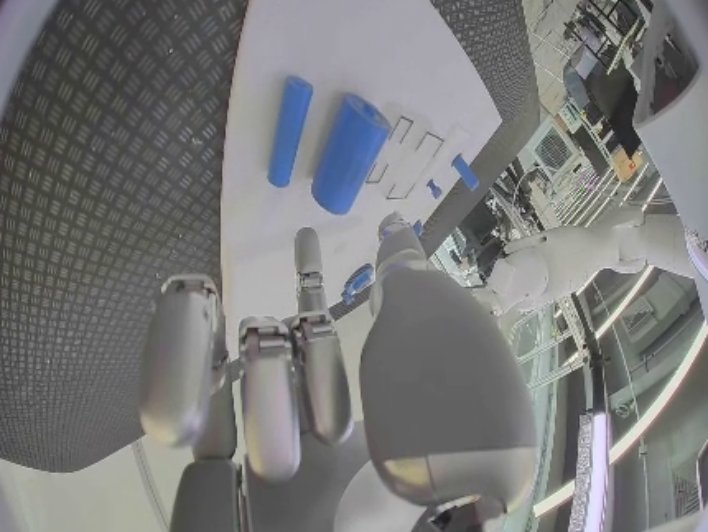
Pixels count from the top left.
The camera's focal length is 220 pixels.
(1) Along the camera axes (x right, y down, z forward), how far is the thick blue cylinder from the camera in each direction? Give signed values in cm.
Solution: 0.0, -7.6, 11.9
